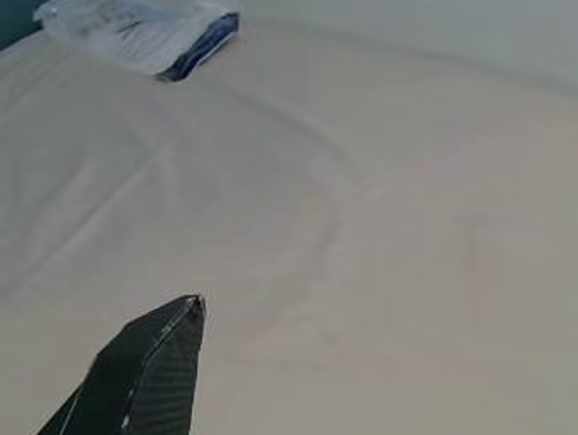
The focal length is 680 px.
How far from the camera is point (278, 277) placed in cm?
62.6

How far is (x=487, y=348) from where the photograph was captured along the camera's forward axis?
0.554 metres

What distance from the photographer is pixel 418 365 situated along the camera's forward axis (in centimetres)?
54.2

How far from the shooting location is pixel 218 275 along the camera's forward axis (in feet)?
2.079

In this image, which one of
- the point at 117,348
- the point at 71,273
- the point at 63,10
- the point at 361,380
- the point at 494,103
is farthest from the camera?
the point at 63,10

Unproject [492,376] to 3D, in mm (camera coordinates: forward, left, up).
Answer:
(531, -162, -127)

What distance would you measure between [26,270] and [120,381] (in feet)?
2.087

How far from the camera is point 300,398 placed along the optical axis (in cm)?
52.1

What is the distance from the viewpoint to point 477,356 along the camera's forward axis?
0.546 meters

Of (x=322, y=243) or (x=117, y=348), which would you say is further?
(x=322, y=243)

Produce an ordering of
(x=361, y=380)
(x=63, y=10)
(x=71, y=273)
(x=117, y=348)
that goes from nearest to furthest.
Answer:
(x=117, y=348), (x=361, y=380), (x=71, y=273), (x=63, y=10)

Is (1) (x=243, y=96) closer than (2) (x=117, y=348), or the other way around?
(2) (x=117, y=348)

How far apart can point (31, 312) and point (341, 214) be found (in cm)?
30.3

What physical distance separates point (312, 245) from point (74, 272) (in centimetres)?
22.4

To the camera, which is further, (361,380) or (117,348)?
(361,380)

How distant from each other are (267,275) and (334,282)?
62mm

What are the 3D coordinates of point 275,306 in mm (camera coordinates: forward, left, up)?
(599, 11, -77)

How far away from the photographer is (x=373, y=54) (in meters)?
0.937

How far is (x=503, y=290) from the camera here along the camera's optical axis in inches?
23.82

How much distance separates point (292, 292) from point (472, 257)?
17.8 cm

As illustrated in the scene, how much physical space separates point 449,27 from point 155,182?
1.460 feet

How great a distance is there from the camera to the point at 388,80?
88.4 cm

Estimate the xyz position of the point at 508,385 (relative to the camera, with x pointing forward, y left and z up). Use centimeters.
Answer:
(52.5, -17.2, -13.2)
